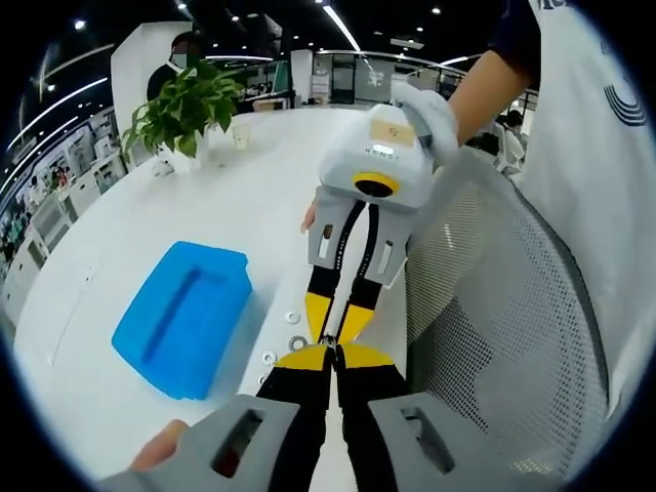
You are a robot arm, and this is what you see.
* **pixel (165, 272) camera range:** 21.2 centimetres
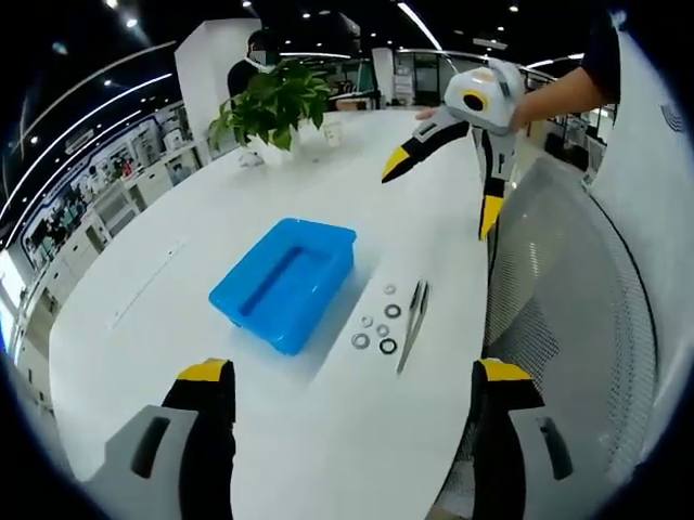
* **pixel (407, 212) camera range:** 40.0 centimetres
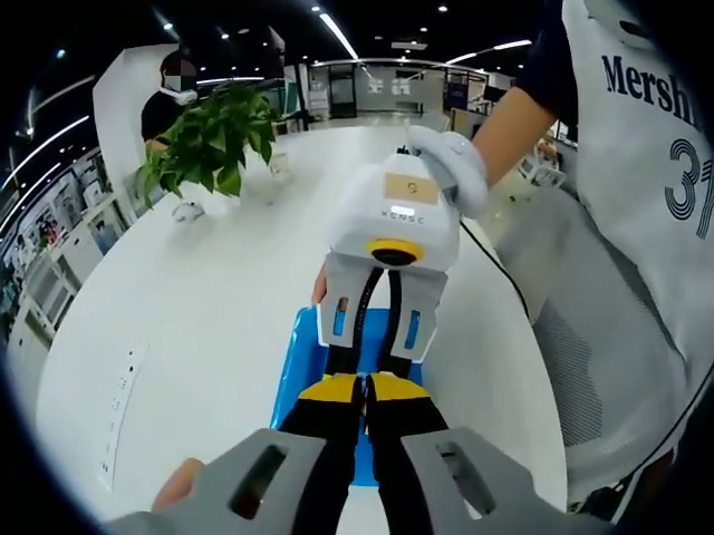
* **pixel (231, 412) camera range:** 19.4 centimetres
